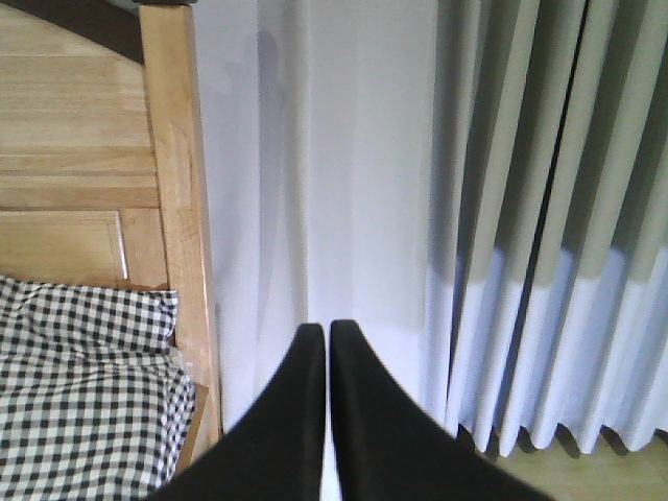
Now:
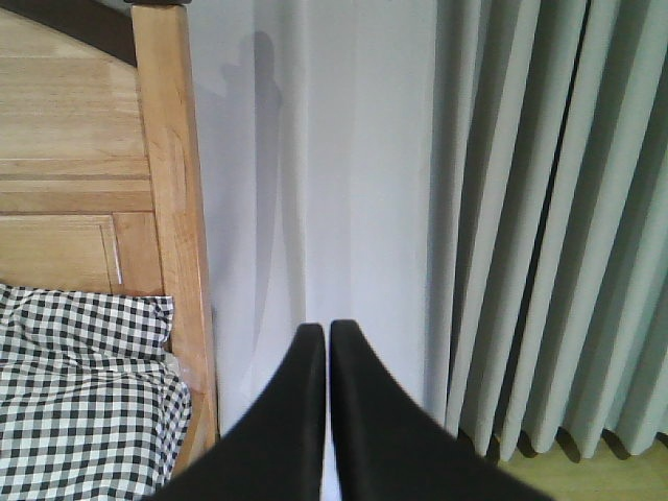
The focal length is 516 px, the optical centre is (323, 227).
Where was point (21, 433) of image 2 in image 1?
[30, 423]
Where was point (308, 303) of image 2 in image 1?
[310, 299]
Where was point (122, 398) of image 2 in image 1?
[128, 389]
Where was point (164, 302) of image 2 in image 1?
[169, 296]
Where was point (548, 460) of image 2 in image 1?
[547, 456]
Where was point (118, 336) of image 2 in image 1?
[124, 330]
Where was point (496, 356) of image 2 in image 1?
[496, 352]
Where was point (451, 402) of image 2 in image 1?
[451, 398]
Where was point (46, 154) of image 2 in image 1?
[54, 151]
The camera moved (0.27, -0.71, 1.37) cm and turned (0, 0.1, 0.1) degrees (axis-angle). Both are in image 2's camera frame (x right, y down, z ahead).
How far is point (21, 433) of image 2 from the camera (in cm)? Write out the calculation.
Match in image 1: (30, 423)
Lens distortion: small
Without the rotation = (30, 423) rotated by (0, -0.1, -0.1) degrees = (29, 424)
Parallax in y = 424 - 433 = -9 px, too small to triangulate
Depth by eye ≈ 63.6 cm
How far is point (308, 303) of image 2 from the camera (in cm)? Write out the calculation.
Match in image 1: (310, 299)
Lens distortion: small
Without the rotation = (310, 299) rotated by (0, -0.1, -0.1) degrees = (309, 299)
Parallax in y = 299 - 303 = -4 px, too small to triangulate
Depth by eye ≈ 90.4 cm
